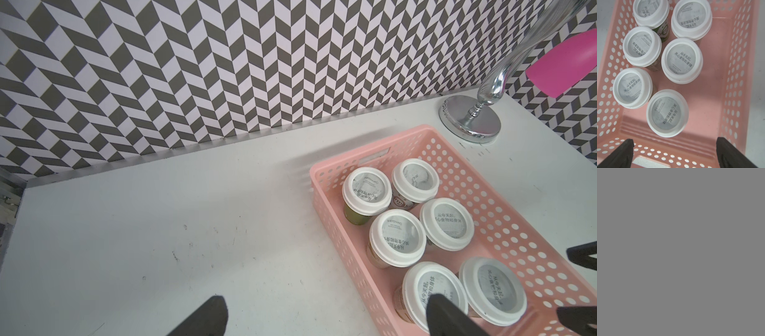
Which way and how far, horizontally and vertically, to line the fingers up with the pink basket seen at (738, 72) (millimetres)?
right: 119 millimeters; up: 36 millimeters
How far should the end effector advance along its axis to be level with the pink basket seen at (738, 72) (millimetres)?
about 101 millimeters
